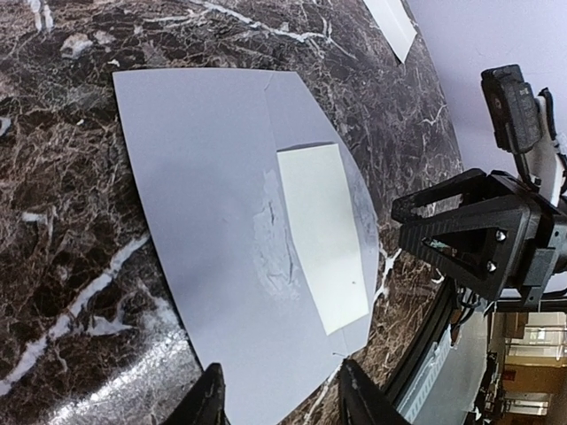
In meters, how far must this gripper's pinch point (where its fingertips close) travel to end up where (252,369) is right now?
0.076

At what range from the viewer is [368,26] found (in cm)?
31.2

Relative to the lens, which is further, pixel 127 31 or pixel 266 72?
pixel 266 72

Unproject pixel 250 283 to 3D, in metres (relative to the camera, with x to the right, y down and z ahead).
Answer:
(-0.014, 0.038, 0.163)

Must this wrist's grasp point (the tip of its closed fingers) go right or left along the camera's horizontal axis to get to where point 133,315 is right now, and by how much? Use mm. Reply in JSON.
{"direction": "left", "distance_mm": 66}

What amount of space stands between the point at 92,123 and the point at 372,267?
23.2 centimetres

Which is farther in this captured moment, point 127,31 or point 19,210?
point 127,31

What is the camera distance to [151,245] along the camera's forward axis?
5.11 inches

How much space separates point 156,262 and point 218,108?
0.089m

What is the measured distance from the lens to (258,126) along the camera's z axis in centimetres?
17.8

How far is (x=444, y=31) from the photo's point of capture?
1.641 ft

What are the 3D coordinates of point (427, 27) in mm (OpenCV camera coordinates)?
(328, -402, 517)

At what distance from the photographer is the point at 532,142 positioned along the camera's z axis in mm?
146

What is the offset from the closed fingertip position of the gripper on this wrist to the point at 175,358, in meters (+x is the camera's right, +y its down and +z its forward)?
(-0.051, 0.016, 0.038)

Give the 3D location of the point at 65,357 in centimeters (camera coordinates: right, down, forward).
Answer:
(-8.8, 6.0, 9.6)

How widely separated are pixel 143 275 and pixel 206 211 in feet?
0.148

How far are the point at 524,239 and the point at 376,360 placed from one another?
173 mm

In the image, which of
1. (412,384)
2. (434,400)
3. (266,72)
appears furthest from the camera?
(434,400)

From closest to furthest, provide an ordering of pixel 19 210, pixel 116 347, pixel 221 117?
1. pixel 19 210
2. pixel 116 347
3. pixel 221 117

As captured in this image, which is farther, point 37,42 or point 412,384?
point 412,384

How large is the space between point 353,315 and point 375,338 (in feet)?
0.157

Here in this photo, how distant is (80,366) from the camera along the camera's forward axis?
99 mm

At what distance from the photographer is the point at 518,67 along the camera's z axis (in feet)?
0.410

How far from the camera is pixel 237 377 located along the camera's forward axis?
0.497 feet

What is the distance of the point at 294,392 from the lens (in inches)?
7.02

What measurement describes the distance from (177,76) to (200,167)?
0.168ft

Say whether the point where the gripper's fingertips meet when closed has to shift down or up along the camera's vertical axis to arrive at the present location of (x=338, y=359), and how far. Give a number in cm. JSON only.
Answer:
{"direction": "down", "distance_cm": 5.8}
